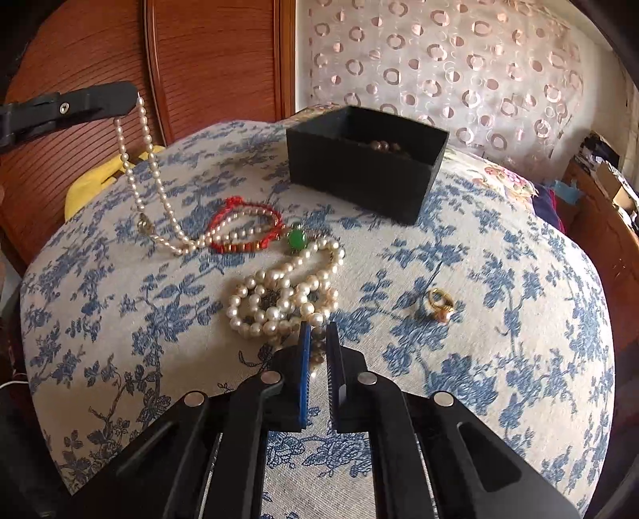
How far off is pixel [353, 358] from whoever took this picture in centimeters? 9.3
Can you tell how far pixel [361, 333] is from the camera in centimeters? 13.3
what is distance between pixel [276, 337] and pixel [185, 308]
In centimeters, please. 6.4
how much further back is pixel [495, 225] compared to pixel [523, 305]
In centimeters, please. 5.9
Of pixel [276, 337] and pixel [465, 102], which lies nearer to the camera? pixel [276, 337]
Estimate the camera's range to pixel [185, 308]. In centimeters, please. 14.0
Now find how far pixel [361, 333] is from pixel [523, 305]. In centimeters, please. 13.6
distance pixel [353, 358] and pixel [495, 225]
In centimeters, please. 21.2
